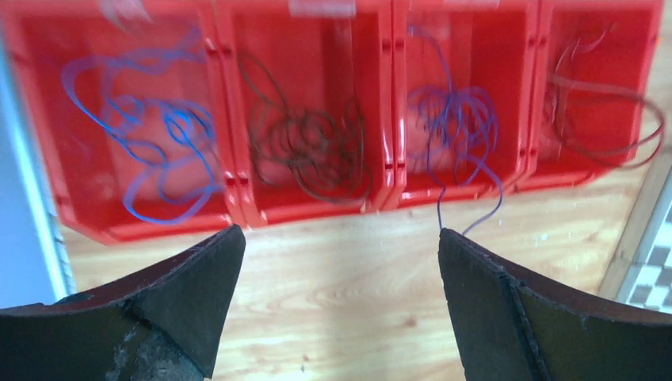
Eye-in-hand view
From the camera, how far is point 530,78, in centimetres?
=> about 27.8 cm
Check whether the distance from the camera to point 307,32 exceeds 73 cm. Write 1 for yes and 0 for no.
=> 0
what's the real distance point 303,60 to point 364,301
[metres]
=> about 0.267 m
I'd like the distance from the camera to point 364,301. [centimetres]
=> about 39.7 cm
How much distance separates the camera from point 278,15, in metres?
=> about 0.236 m
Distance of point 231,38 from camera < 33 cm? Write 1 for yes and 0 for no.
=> 1
